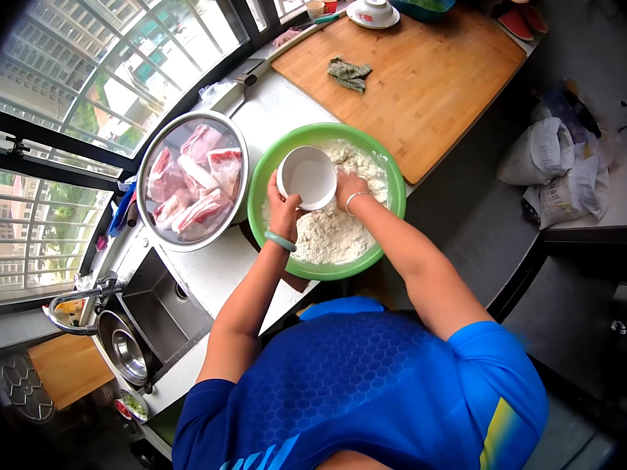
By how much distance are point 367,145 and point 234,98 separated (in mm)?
427

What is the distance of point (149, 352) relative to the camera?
712mm

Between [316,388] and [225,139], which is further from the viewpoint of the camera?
[225,139]

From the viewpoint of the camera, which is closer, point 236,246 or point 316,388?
point 316,388

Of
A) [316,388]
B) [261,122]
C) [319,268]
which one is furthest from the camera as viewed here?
[261,122]

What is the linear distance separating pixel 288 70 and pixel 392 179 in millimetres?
449

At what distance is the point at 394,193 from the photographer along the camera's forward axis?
49.4 cm

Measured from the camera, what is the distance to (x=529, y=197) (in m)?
1.033

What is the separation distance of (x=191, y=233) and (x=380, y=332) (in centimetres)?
47.7

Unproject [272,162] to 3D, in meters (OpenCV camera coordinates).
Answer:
(-0.090, -0.155, 0.500)

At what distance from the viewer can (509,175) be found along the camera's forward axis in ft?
3.573

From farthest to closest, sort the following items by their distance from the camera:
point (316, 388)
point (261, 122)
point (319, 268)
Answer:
point (261, 122), point (319, 268), point (316, 388)

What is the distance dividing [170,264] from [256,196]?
381mm

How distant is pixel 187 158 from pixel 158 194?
126 mm

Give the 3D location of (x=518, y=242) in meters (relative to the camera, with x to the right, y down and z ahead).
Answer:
(1.348, 0.068, 1.158)

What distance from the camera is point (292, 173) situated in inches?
19.32

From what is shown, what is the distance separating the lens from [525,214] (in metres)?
1.099

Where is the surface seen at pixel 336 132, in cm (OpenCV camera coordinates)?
(4.8, -22.1, 48.6)

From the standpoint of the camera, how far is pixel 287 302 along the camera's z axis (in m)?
0.609

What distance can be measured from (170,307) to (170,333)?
11.9 cm

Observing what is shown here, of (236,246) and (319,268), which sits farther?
(236,246)

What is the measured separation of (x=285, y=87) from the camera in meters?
0.606

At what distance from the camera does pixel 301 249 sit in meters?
0.560
